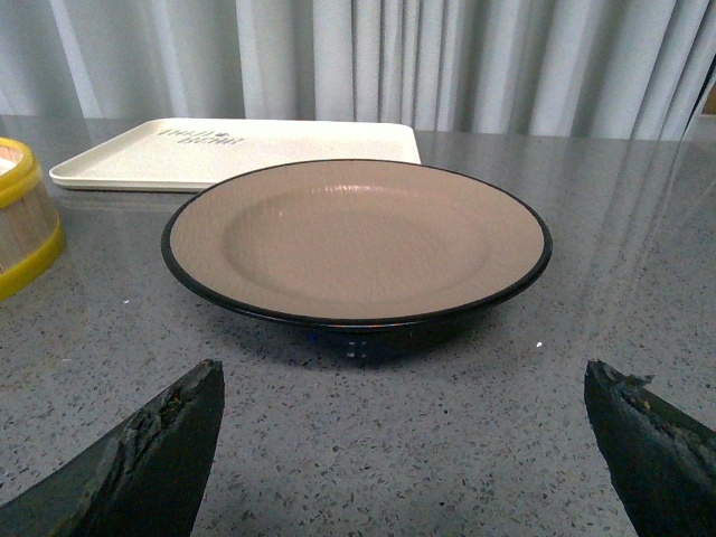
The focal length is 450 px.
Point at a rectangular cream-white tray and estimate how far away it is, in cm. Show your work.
Pixel: (180, 156)
Edge pixels: (79, 154), (418, 154)
Apparent size = 418 - 79 = 339 px
True size ≈ 38.9 cm
Depth = focal length * true size / apparent size = 450 * 38.9 / 339 = 51.6 cm
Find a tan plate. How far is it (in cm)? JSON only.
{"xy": [339, 245], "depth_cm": 30.0}
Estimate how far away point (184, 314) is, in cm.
26.4
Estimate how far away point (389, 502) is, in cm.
16.4
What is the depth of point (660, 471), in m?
0.077
